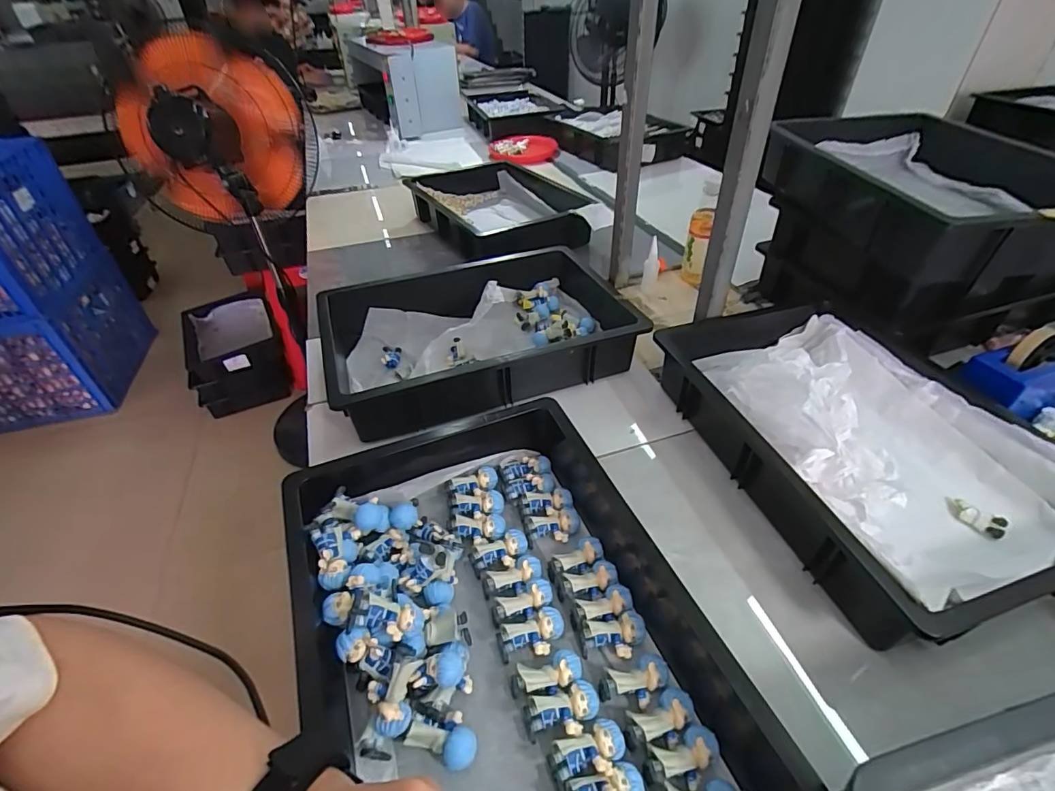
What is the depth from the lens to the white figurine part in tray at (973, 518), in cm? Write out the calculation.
Opposite edges: (946, 504), (1007, 529)
True size across the view ~ 7.4 cm
Size in pixels = sqrt((1007 - 946)**2 + (529 - 504)**2) = 66 px
Focal length ~ 490 px
Distance = focal length * true size / size in pixels = 490 * 7.4 / 66 = 54.9 cm
